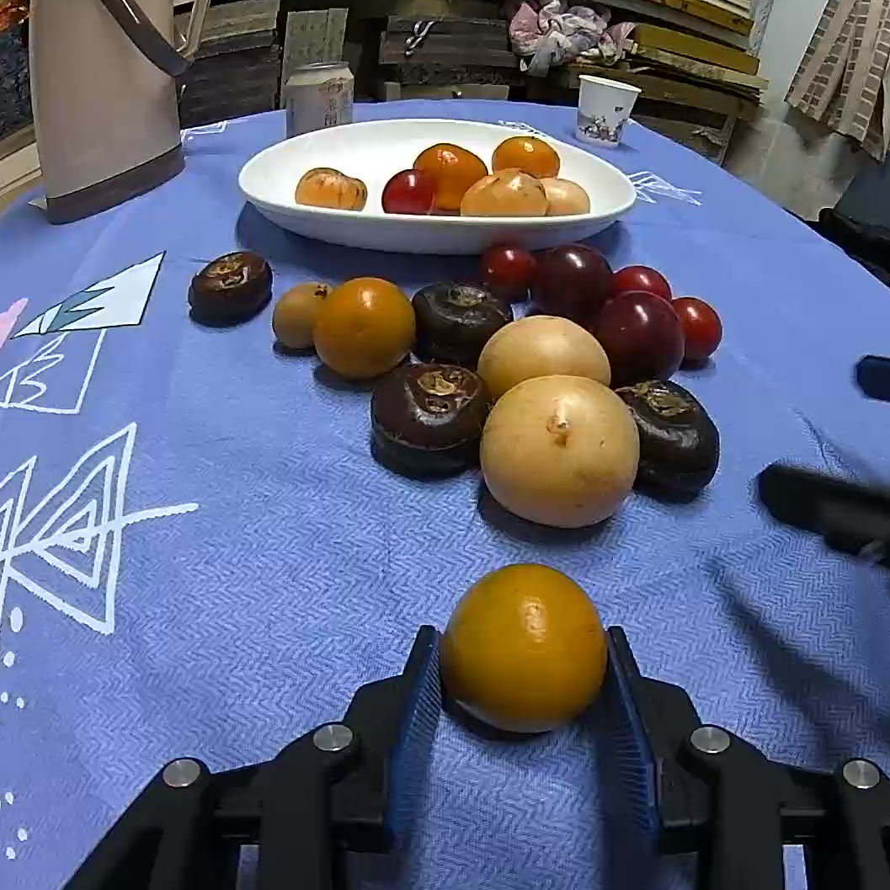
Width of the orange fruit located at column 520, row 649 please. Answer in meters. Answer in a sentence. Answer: The orange fruit located at column 520, row 649 is roughly 0.035 m across.
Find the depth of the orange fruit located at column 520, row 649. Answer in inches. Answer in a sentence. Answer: Measured from the camera, the orange fruit located at column 520, row 649 is 3.8 in away.
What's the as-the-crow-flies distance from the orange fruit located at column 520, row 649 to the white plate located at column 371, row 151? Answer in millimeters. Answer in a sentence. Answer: The vector from the orange fruit located at column 520, row 649 to the white plate located at column 371, row 151 has a length of 408 mm.
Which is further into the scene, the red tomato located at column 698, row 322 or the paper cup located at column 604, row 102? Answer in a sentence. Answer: Out of the red tomato located at column 698, row 322 and the paper cup located at column 604, row 102, the one further from the camera is the paper cup.
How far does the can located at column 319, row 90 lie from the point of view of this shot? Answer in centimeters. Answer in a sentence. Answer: The can located at column 319, row 90 has a depth from the camera of 32.1 cm.
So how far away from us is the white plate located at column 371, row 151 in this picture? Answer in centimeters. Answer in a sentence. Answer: The range from the camera to the white plate located at column 371, row 151 is 33.0 cm.
